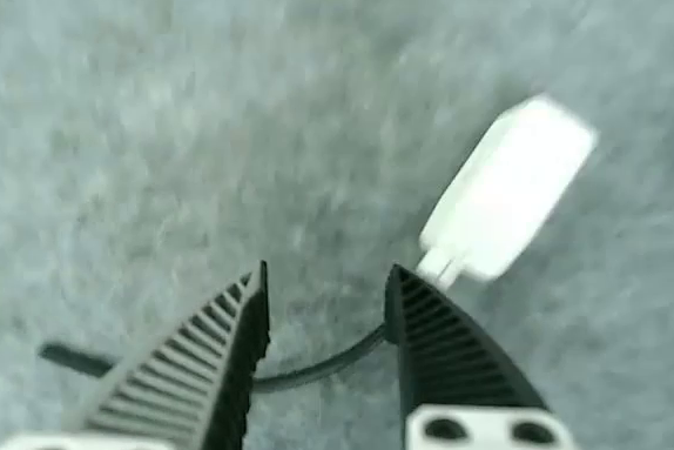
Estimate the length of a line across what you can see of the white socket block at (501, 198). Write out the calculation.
Real size ~ 2.9 cm
Edges: (460, 169), (541, 226)
Apparent size = sqrt((541 - 460)**2 + (226 - 169)**2) = 99 px
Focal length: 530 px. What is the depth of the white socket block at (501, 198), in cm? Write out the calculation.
Depth = focal length * real size / apparent size = 530 * 2.9 / 99 = 15.5 cm
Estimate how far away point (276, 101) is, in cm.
17.3
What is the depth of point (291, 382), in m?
0.16
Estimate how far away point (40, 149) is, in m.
0.17
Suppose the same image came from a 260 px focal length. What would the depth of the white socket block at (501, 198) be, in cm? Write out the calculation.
Depth = focal length * real size / apparent size = 260 * 2.9 / 99 = 7.6 cm
